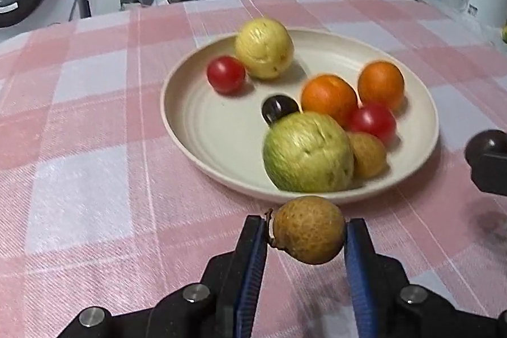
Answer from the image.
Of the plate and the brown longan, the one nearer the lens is the brown longan.
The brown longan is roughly 2.6 centimeters across.
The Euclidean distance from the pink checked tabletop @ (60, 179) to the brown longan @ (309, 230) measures 18.0 centimeters.
